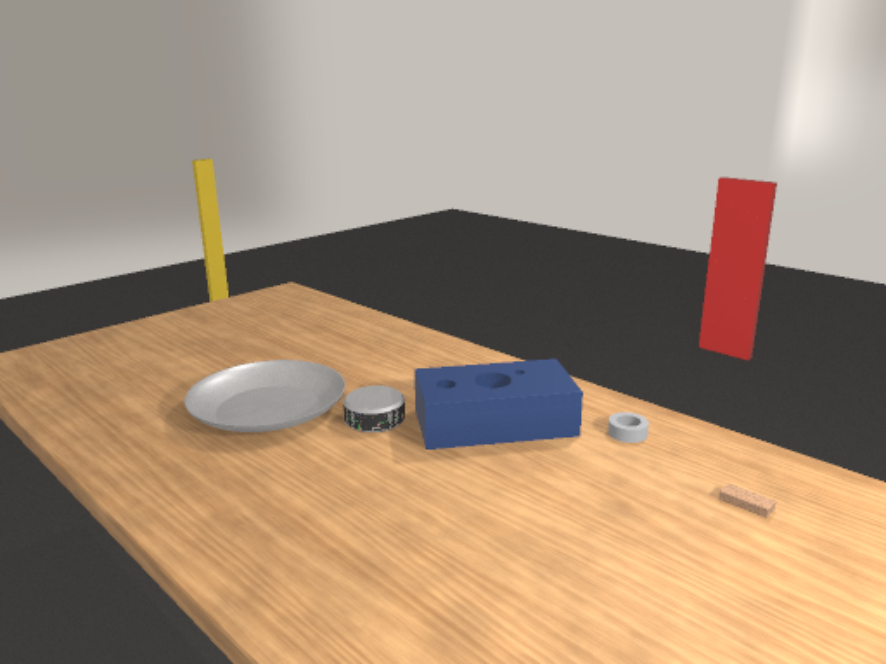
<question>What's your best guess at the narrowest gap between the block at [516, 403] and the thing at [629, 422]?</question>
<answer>4 centimetres</answer>
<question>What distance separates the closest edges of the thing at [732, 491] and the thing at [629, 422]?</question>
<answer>14 centimetres</answer>
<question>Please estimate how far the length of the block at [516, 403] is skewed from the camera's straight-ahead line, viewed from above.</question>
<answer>81 deg</answer>
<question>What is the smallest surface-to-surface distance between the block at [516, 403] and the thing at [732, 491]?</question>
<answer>20 centimetres</answer>
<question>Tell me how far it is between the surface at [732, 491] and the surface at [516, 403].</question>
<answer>27 centimetres</answer>
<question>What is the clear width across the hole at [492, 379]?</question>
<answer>5 centimetres</answer>
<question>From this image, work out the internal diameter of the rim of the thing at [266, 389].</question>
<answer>22 centimetres</answer>
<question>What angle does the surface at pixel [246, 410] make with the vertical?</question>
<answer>90 deg</answer>
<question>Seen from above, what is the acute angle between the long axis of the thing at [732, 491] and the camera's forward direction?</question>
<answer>46 deg</answer>
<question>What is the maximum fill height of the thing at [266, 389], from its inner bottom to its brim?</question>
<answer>3 centimetres</answer>
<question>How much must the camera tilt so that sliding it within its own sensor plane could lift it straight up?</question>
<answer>20 deg</answer>
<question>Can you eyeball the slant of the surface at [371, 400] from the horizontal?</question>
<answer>1 deg</answer>
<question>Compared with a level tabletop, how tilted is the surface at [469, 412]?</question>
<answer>90 deg</answer>
